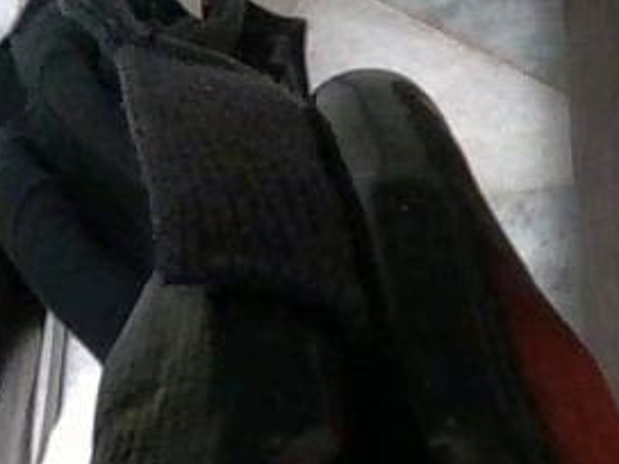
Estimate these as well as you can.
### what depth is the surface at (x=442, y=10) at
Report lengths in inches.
Approximately 25.7 in.

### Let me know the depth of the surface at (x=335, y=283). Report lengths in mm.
Approximately 63 mm.

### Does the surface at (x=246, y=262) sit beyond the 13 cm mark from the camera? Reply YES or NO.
NO.

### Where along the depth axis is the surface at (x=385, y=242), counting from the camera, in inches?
Approximately 2.6 in.

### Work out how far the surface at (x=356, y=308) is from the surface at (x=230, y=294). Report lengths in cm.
Approximately 0.8 cm.

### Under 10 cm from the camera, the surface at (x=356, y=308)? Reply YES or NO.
YES.

